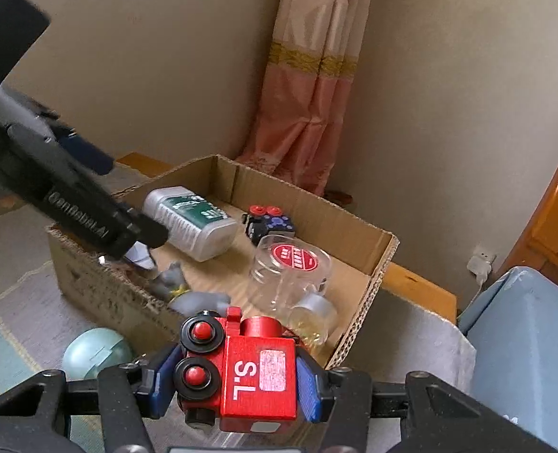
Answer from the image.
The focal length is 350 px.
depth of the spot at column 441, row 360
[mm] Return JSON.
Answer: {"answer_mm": 344}
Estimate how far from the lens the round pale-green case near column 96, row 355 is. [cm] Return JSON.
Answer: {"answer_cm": 22.7}
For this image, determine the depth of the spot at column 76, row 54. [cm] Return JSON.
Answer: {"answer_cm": 41.8}
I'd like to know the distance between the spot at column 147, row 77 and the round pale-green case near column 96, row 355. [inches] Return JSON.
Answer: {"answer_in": 20.7}
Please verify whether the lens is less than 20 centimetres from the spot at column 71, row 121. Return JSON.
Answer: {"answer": false}
